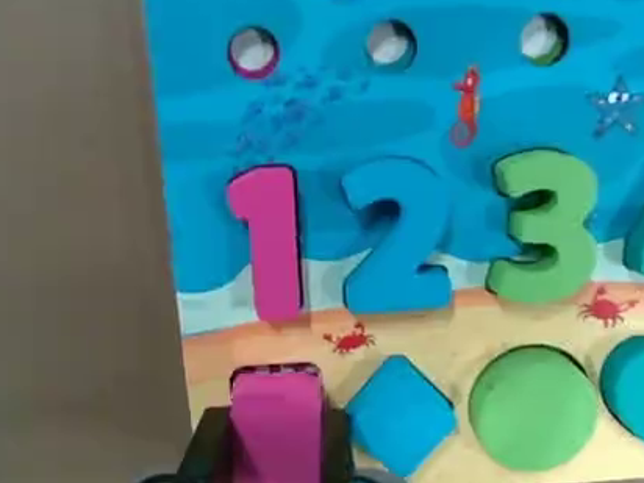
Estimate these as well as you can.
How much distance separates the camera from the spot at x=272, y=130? 5.7 inches
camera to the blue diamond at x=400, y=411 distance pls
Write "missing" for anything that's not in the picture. 6.5 inches
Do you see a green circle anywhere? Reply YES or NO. YES
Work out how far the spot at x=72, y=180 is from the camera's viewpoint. 6.1 inches
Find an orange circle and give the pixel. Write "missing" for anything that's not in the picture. missing
